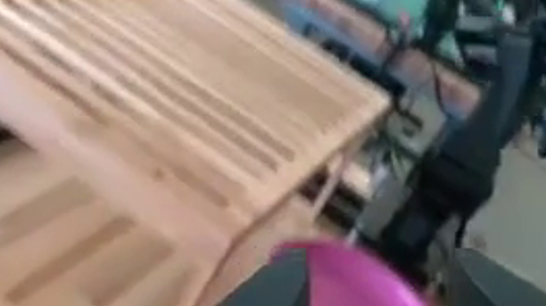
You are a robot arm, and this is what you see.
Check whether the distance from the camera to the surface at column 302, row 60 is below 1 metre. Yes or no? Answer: yes
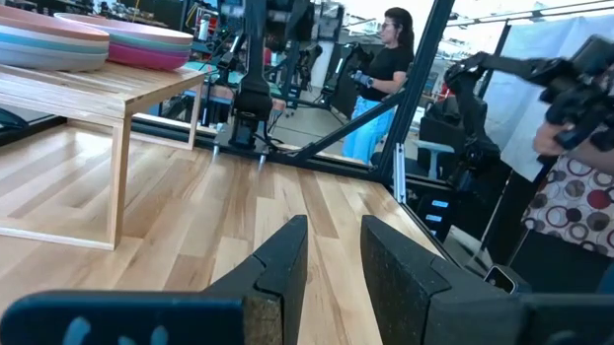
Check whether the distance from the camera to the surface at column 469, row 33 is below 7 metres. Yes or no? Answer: yes
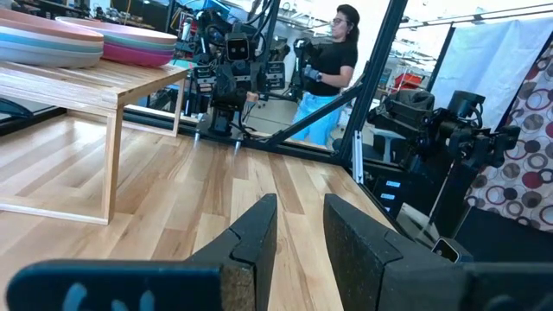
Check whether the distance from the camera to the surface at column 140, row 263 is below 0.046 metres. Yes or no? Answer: yes
